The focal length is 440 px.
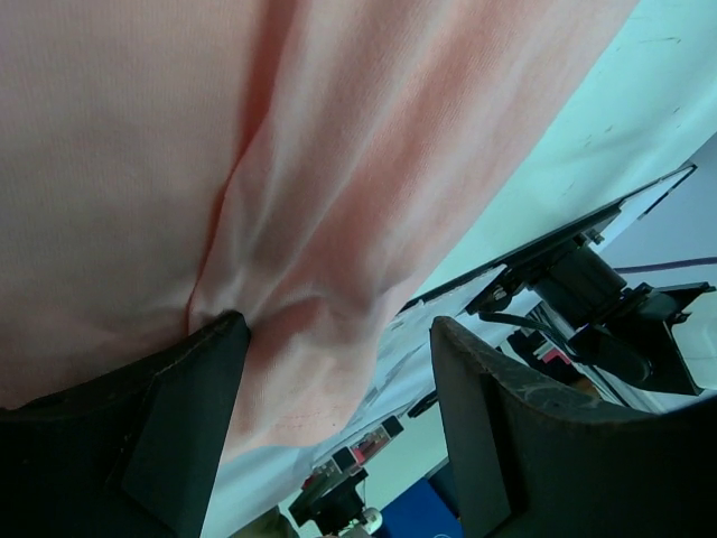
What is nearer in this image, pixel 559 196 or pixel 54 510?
pixel 54 510

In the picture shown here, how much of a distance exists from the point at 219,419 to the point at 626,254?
67.8 cm

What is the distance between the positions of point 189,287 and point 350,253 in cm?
4.7

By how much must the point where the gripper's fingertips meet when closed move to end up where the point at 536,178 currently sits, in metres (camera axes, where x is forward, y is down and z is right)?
(0.082, -0.067, 0.104)

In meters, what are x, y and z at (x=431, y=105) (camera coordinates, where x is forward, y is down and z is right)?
(0.112, -0.043, 0.021)

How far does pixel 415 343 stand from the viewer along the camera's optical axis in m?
0.378

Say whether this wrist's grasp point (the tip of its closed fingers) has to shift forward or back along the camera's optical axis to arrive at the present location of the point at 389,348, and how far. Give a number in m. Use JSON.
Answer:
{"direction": "forward", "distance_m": 0.180}

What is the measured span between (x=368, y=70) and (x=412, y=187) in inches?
1.63

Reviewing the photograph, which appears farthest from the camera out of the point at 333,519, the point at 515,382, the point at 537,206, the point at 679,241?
the point at 333,519

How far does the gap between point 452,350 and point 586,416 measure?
53 millimetres

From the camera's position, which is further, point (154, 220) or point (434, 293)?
point (434, 293)

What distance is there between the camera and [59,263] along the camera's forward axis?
90 millimetres

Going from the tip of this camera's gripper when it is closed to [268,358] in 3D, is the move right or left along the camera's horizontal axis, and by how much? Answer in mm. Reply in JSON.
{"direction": "left", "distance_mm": 23}

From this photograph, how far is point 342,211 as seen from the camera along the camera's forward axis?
0.128m

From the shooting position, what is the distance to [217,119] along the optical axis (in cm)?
8.6

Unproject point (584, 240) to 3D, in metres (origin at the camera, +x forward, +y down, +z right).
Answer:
(0.389, -0.029, 0.209)

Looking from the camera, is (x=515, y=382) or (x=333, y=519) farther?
(x=333, y=519)

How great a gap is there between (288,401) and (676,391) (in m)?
0.312

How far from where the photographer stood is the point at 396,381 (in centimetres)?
49.2

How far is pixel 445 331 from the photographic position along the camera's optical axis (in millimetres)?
127

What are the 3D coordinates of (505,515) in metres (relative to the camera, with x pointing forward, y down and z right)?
(0.077, 0.043, 0.028)

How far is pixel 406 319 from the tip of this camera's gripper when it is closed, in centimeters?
14.2

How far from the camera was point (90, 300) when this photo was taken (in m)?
0.102

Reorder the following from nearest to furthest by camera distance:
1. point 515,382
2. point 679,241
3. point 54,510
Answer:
point 54,510
point 515,382
point 679,241

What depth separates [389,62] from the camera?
0.090 metres

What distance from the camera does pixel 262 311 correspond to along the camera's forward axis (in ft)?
0.474

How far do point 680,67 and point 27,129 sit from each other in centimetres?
29.0
